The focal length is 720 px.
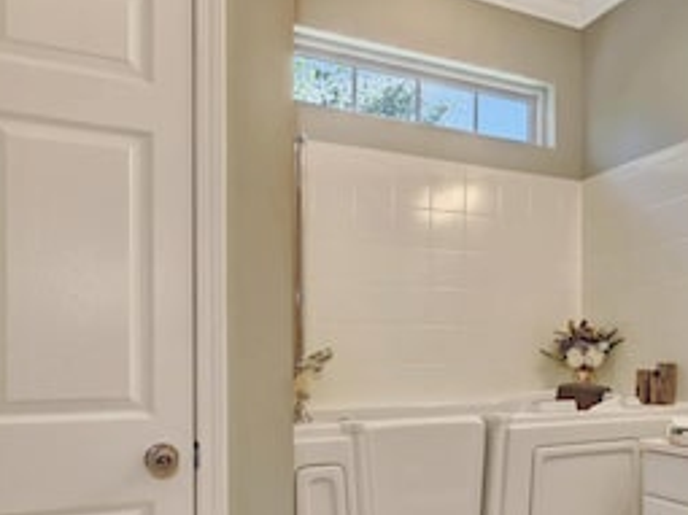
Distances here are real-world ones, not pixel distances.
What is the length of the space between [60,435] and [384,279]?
5.25ft

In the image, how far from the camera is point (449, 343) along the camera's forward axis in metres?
3.01

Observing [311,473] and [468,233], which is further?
[468,233]

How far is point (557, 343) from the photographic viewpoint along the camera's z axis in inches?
123

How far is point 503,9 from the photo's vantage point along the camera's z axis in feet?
10.8

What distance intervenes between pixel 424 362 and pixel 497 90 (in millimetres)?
1293

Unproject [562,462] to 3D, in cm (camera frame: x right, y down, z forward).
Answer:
(70, 65, 215)

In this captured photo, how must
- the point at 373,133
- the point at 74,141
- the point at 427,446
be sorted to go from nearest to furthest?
the point at 74,141, the point at 427,446, the point at 373,133

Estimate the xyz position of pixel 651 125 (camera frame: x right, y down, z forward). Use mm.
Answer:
(1263, -543, 2857)

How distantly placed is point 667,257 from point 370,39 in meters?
1.47

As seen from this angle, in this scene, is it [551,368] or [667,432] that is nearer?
[667,432]

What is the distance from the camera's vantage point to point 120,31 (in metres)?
1.75

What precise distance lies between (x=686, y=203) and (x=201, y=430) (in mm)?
1968

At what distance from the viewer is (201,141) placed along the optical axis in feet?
5.71

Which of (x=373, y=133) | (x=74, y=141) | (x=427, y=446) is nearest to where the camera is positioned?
(x=74, y=141)

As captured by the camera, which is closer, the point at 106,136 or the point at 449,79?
the point at 106,136

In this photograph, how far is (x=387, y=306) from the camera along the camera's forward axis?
9.71 feet

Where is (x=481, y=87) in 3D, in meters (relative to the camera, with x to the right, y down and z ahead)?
(0.64, -0.74, 3.32)

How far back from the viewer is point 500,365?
3.06 metres

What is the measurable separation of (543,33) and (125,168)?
2280mm

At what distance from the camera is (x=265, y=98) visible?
1.82 metres

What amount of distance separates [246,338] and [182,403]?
199 millimetres

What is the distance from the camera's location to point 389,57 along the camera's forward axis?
3.20 m
